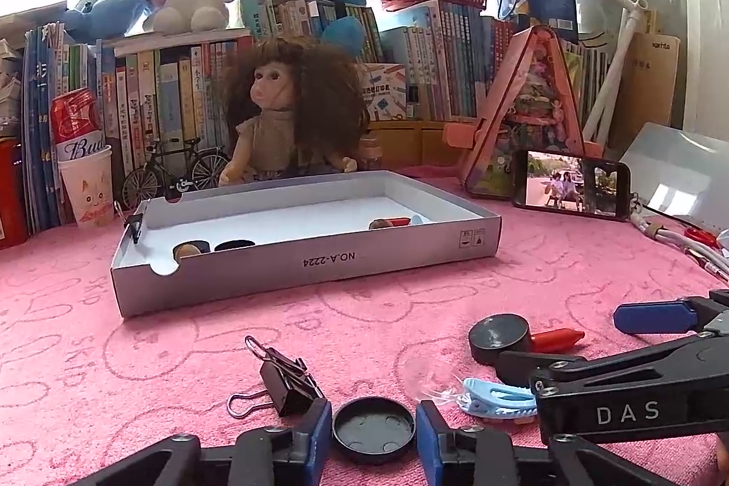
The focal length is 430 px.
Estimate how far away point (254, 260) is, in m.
0.27
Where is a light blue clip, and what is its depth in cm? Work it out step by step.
Position in the image: (497, 399)
Opposite edges: (494, 420), (501, 383)
Apparent size = sqrt((501 - 494)**2 + (420 - 383)**2) = 38 px
Real size ~ 1.6 cm
Distance = focal length * real size / apparent size = 430 * 1.6 / 38 = 18.1 cm
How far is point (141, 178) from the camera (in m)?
0.52
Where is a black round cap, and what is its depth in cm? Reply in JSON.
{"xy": [374, 430], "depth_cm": 16.9}
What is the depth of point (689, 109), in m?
0.58
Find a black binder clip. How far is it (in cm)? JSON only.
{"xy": [288, 384], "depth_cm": 17.6}
